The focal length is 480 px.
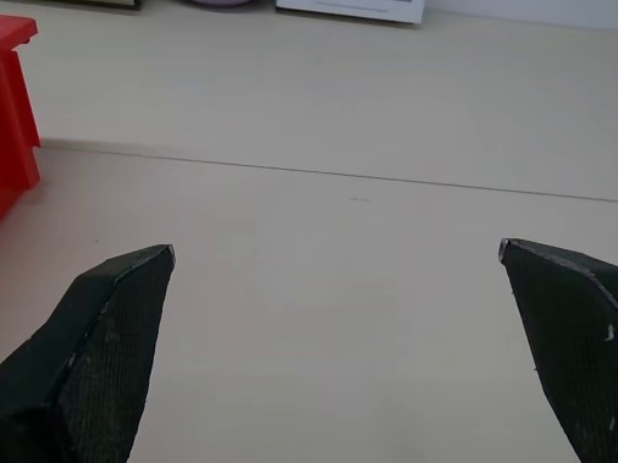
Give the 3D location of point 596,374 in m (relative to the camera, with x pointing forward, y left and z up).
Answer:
(0.074, -0.043, -0.021)

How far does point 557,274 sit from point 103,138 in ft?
0.906

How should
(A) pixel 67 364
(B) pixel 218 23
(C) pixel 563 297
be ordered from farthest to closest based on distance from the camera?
(B) pixel 218 23 → (C) pixel 563 297 → (A) pixel 67 364

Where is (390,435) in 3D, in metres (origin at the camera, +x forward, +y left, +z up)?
(0.164, -0.027, -0.068)

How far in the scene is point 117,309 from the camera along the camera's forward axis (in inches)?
2.85

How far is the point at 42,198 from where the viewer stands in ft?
0.805

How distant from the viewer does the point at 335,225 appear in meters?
0.259

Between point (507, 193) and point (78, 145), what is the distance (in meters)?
0.265

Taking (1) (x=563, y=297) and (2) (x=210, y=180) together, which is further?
(2) (x=210, y=180)

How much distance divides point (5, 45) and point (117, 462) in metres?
0.201

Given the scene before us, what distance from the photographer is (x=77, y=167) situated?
26.7 cm

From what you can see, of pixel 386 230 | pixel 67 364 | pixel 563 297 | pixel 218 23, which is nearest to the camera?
pixel 67 364

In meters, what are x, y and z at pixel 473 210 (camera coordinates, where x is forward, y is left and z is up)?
(0.284, -0.096, 0.012)

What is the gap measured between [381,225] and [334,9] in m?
0.359

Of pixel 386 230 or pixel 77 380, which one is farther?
pixel 386 230

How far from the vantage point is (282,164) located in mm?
297

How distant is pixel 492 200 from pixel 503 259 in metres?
0.203

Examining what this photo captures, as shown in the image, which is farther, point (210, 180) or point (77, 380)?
point (210, 180)

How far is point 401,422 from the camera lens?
0.168m

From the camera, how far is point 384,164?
0.312m

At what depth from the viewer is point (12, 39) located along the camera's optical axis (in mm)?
203

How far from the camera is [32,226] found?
229mm

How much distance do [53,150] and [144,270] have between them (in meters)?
0.233
